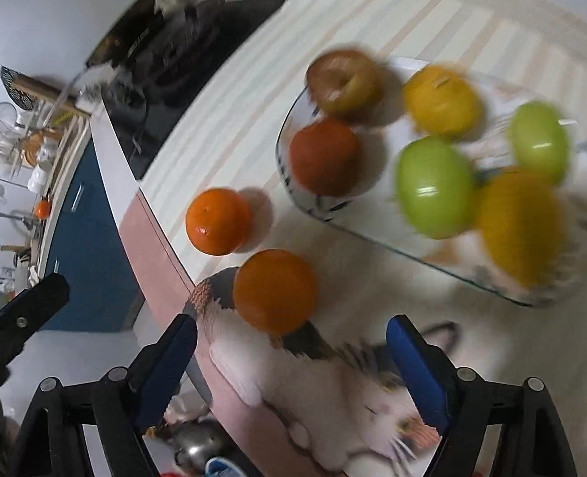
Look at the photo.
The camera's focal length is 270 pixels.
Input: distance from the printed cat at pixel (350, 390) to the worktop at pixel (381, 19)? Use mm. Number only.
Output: 391
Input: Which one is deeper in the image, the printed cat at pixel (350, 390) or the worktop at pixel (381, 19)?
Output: worktop
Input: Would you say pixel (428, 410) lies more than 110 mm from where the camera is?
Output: no
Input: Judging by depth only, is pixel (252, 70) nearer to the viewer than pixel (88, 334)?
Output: yes
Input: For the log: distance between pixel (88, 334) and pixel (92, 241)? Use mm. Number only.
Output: 730
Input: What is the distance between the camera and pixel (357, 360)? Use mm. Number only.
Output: 191
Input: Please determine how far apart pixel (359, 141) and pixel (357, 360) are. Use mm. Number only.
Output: 161
